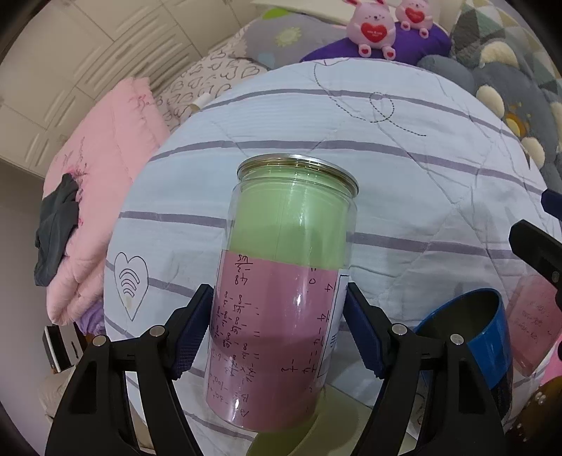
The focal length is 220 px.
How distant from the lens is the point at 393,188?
133 millimetres

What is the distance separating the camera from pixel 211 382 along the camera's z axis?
0.081 metres

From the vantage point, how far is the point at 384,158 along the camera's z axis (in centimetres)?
13.9

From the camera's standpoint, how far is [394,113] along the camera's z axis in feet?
0.465

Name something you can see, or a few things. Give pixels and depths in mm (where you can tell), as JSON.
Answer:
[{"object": "clear plastic cup", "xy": [281, 281]}, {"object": "pink folded blanket", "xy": [102, 182], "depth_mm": 499}, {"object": "blue cup", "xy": [471, 337]}]

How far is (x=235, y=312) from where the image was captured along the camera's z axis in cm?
8.2

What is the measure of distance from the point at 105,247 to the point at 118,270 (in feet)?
1.504

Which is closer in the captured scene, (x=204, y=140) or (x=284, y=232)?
(x=284, y=232)

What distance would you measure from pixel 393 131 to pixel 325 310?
144 mm

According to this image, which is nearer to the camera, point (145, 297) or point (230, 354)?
point (230, 354)

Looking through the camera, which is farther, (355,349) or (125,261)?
(125,261)

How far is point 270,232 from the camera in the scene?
84 mm

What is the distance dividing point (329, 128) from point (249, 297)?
13.9cm

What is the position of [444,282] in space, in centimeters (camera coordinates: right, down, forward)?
(11.4, 3.5, 11.1)

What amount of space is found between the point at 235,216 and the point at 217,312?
0.144 feet

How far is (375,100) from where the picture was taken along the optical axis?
0.486 feet

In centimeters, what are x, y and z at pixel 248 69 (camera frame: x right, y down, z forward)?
(-12.6, -72.6, 77.2)

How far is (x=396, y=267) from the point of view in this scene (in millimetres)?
124
